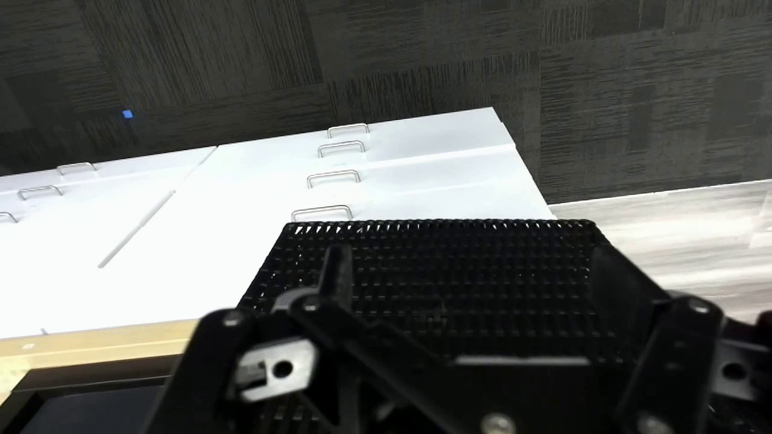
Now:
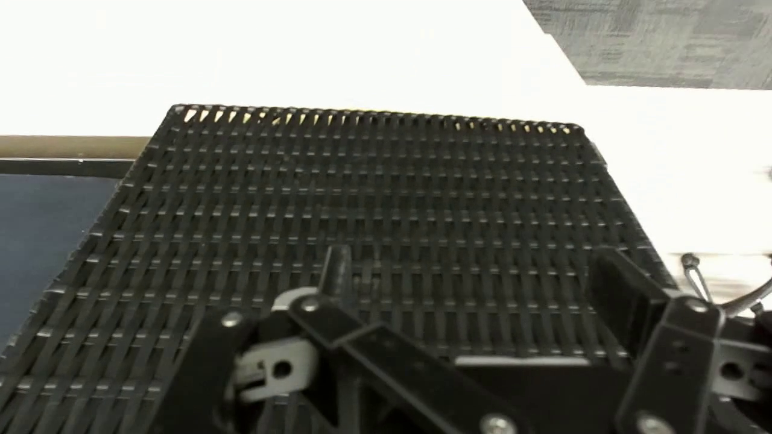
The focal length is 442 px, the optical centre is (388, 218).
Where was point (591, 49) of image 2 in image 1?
[615, 167]
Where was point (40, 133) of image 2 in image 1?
hidden
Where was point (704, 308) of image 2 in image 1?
on the gripper
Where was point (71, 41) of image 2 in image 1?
[216, 267]
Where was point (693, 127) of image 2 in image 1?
[737, 217]
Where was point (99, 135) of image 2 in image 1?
hidden
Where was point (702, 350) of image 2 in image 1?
on the gripper
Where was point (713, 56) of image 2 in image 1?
[735, 155]
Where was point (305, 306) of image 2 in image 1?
on the gripper
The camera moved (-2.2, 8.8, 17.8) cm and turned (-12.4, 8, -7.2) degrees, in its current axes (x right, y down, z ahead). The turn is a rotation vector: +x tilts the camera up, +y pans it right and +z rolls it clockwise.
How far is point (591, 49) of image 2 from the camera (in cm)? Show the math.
Match in image 1: (615, 167)
Lens distortion: small
With the camera's turn undone = (615, 167) rotated by (12.4, -8, 7.2) degrees = (560, 98)
Shift in y = 98 - 49 = 49 px
Pixels from centre = 98 - 218 = -120 px
Depth = (focal length · move down - pixels from centre · move ahead) / shift = (442 · 8.8 - (-120) · 17.8) / 49 = (3889.6 - (-2136)) / 49 = 6025.6 / 49 = 123.0 cm
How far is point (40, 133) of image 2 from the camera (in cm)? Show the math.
Match in image 1: hidden, so can't triangulate
Estimated depth ≈ 39.7 cm
